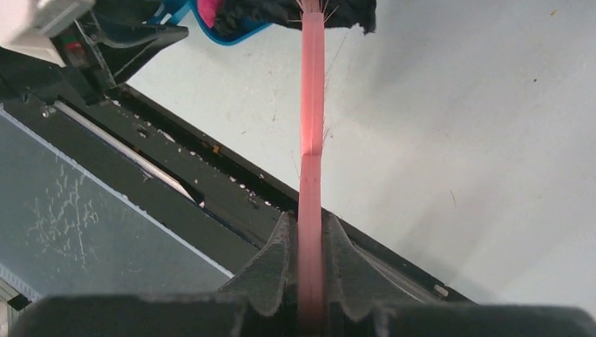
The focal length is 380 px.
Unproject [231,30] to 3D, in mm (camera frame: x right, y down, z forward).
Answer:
(-48, -99, 276)

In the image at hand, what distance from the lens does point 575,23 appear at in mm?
237

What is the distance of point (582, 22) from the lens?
0.773 feet

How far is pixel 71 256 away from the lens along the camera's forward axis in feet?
1.950

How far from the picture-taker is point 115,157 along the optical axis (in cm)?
46.9

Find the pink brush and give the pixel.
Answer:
[313, 82]

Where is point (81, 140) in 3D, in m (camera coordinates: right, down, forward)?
(-0.272, -0.035, 0.485)

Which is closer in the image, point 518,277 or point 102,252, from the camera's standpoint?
point 518,277

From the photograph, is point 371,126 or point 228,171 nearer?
point 371,126

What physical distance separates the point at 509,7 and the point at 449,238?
0.619 ft

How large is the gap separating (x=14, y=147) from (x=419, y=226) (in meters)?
0.568

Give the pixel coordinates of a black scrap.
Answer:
(345, 10)

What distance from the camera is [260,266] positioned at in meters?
0.093

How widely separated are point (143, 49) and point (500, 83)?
27.6 cm

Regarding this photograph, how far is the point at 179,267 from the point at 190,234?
0.206ft

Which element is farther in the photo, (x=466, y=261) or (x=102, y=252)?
(x=102, y=252)

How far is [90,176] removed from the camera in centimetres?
50.3

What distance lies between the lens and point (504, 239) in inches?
12.03

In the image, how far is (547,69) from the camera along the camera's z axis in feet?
0.827
